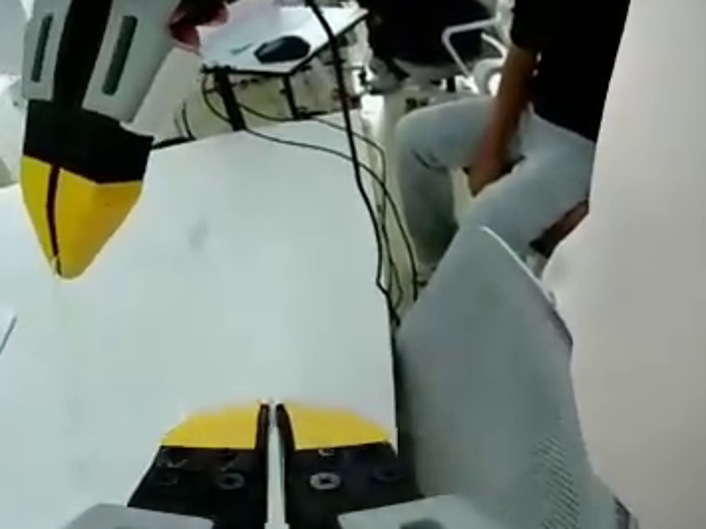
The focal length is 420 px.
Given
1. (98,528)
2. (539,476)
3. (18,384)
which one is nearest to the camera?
(98,528)

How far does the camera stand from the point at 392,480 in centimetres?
7.4

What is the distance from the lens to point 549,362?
24.9cm

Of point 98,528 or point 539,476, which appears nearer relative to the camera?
point 98,528

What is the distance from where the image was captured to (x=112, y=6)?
99 millimetres

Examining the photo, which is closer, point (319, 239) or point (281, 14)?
point (319, 239)

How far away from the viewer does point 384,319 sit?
1.506 ft

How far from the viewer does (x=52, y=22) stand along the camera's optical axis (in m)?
0.102

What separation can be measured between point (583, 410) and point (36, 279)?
2.497 feet

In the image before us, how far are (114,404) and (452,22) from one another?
5.731 ft

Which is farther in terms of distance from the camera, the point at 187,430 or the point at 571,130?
the point at 571,130

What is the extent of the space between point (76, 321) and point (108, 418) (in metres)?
0.185

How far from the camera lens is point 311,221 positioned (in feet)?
1.902

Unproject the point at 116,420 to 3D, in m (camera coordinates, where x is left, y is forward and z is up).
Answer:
(0.254, 0.399, -0.188)

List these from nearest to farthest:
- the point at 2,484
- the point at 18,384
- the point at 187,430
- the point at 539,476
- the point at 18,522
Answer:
the point at 187,430 → the point at 539,476 → the point at 18,522 → the point at 2,484 → the point at 18,384

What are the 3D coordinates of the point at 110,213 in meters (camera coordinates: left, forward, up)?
(0.084, 0.128, 0.016)

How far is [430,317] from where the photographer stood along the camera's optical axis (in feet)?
1.267

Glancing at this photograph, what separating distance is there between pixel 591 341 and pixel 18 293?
0.777 m

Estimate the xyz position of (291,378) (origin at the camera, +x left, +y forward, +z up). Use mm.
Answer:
(60, 423, -119)

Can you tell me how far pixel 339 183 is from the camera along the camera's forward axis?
24.65 inches

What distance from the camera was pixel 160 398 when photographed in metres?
0.417

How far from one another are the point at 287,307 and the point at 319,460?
410 millimetres

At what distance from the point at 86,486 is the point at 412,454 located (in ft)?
1.105
